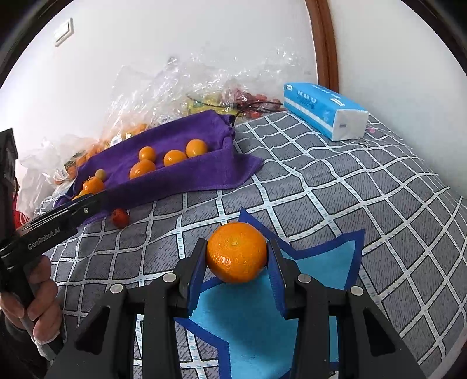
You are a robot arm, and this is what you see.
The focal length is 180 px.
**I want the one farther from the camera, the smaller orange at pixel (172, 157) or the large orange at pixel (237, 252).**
The smaller orange.

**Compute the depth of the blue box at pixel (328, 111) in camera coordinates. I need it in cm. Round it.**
Approximately 22 cm.

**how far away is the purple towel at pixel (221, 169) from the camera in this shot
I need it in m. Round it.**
Approximately 0.20 m.

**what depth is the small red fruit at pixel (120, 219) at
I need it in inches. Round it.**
Approximately 7 in.

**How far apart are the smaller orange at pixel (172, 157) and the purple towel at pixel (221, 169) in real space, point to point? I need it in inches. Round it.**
Approximately 3 in.

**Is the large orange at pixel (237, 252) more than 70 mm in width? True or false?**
False.

